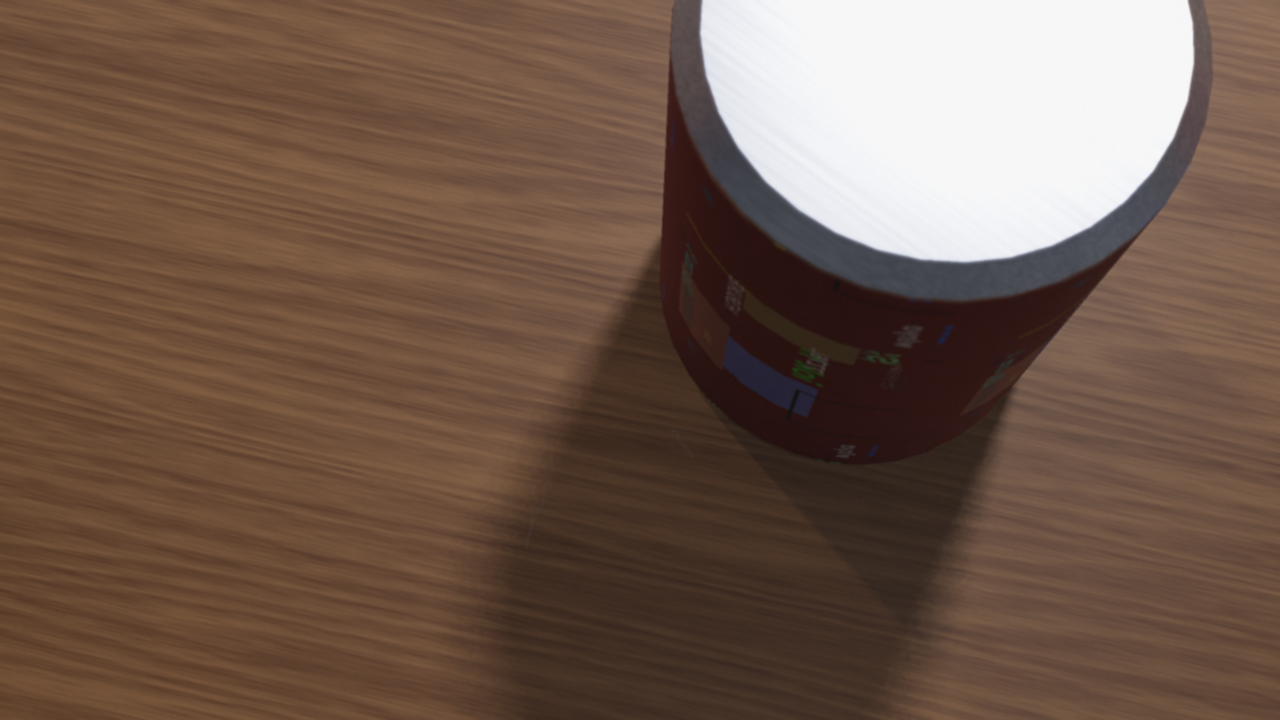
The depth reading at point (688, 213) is 25 centimetres.
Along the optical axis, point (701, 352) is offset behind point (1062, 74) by 8 centimetres.
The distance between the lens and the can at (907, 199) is 22 centimetres.
